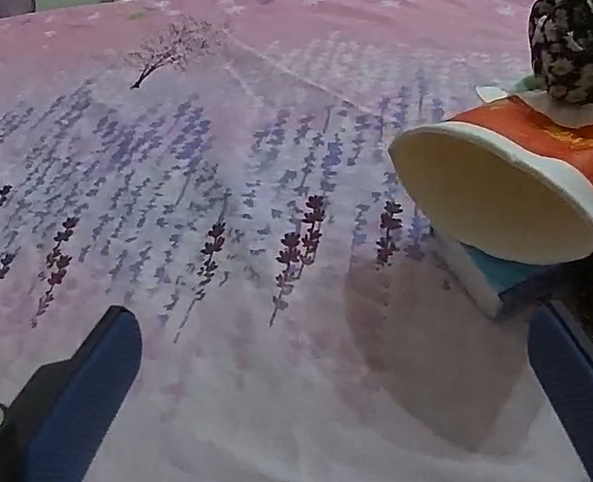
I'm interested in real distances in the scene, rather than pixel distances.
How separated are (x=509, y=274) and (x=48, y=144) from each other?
294mm

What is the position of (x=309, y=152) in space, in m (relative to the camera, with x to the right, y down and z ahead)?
(0.007, -0.049, 0.275)

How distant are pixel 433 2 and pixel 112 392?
437 mm

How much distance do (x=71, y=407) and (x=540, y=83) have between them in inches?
9.88

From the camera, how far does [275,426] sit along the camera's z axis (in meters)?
0.169

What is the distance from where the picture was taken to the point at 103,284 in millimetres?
221

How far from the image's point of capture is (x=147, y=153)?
0.291 meters

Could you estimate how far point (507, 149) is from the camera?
159mm

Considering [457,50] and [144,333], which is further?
[457,50]

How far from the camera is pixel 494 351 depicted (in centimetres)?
17.8

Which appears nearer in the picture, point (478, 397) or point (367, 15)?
point (478, 397)

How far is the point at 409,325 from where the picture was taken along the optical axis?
0.632 feet

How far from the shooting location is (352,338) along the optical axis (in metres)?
0.191

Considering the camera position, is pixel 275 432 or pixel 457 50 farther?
pixel 457 50

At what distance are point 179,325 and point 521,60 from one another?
30.1 centimetres

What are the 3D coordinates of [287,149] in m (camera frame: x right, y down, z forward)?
(-0.005, -0.051, 0.280)

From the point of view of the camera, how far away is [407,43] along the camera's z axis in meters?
0.362
